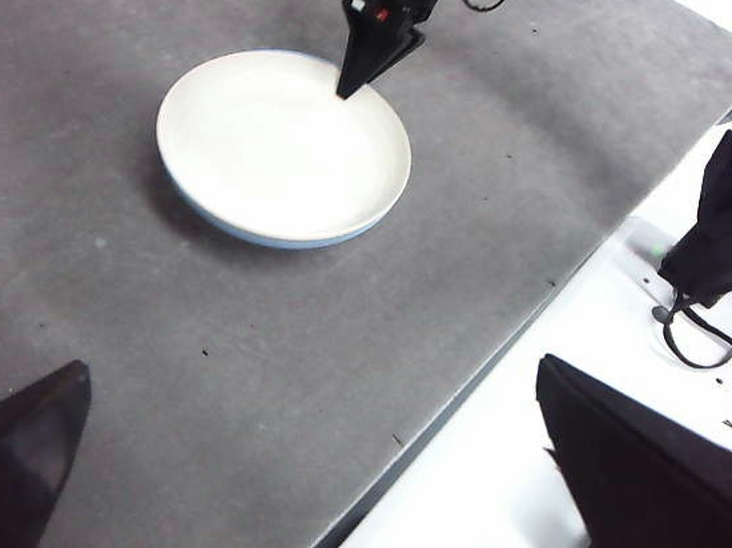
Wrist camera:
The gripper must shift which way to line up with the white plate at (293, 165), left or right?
The answer is left.

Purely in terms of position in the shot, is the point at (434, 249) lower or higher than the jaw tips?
In the shot, the point at (434, 249) appears higher than the jaw tips.

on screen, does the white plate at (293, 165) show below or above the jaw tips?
In the 2D image, the white plate at (293, 165) is above the jaw tips.

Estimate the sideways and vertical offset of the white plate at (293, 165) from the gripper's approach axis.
It's 0.8 in left and 2.4 in down in the gripper's frame.

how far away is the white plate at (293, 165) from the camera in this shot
Somewhere near 20.9 in.

